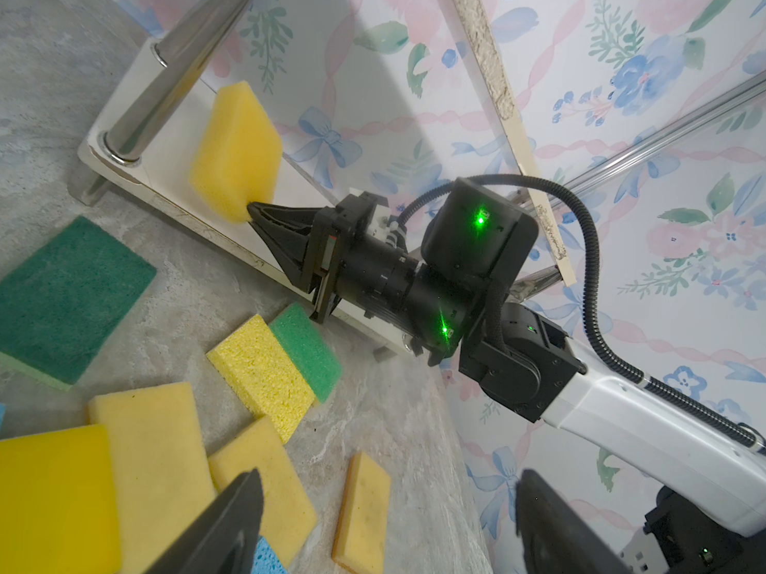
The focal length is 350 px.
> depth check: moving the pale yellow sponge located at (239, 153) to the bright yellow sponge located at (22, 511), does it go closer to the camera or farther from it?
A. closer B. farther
A. closer
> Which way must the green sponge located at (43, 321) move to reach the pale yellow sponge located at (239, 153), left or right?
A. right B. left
A. right
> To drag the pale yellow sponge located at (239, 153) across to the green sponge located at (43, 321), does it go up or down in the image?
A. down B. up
A. down
